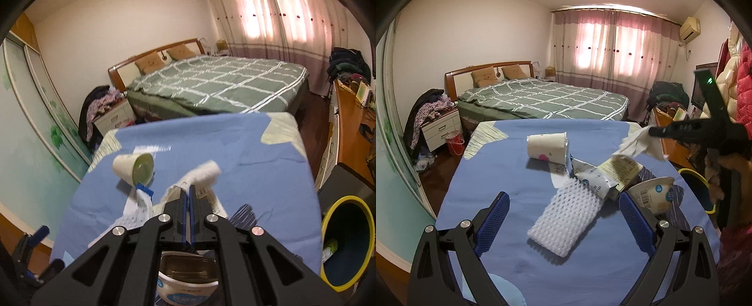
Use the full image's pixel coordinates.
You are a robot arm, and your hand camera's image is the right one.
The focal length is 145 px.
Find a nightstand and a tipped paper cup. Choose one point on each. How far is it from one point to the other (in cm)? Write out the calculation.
Nightstand: pixel (442, 127), depth ≈ 133.2 cm
Tipped paper cup: pixel (548, 148), depth ≈ 31.1 cm
Gap across the image ≈ 153.3 cm
Depth gap = 133.2 − 31.1 = 102.1 cm
Distance = √(gap across the image² + depth gap²) = √(153.3² + 102.1²) = 184.2 cm
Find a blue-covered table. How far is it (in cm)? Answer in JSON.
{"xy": [498, 179], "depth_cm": 28.1}
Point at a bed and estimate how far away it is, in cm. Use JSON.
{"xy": [545, 99], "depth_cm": 150.7}
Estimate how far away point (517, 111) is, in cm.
113.7
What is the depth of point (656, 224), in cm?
6.5
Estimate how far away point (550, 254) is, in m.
0.171
